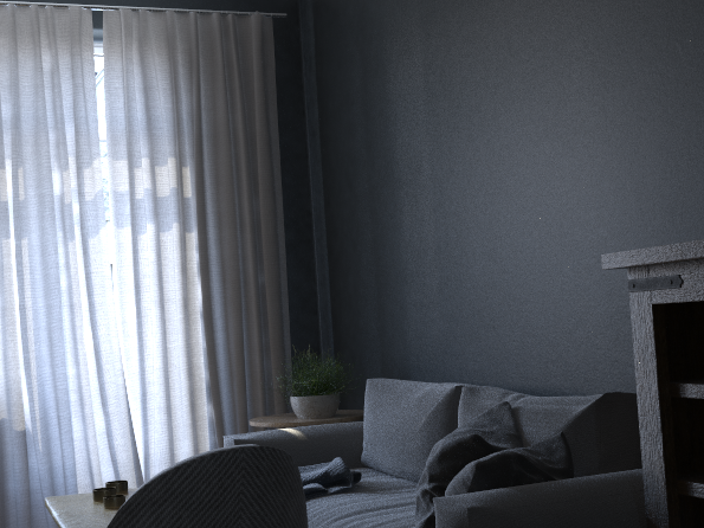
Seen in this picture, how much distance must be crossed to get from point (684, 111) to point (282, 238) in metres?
3.08

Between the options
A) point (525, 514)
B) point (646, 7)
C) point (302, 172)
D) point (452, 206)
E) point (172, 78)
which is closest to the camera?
point (525, 514)

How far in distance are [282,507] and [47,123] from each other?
3714 mm

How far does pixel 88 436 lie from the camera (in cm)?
523

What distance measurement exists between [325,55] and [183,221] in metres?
1.20

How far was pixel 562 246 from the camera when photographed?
12.0 feet

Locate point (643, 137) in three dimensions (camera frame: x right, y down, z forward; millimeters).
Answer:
(885, -383, 3213)

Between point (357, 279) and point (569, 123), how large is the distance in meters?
2.06

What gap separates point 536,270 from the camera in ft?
12.5

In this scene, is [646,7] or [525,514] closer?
[525,514]

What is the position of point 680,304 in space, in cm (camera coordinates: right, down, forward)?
(82, 10, 263)

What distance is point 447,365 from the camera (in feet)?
14.8

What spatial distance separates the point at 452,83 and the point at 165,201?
6.10 ft

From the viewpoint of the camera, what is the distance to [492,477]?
2713 mm

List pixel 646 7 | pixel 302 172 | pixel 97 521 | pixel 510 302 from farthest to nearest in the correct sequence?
pixel 302 172 > pixel 510 302 > pixel 646 7 > pixel 97 521

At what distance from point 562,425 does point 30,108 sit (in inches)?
136

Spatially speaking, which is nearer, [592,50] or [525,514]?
[525,514]

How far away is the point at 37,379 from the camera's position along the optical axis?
205 inches

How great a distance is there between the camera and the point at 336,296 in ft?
18.8

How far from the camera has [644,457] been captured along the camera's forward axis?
8.45 ft

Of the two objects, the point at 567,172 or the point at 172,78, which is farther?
the point at 172,78

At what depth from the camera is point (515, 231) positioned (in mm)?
3939

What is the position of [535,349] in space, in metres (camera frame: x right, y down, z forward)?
(0.67, 0.31, 3.84)
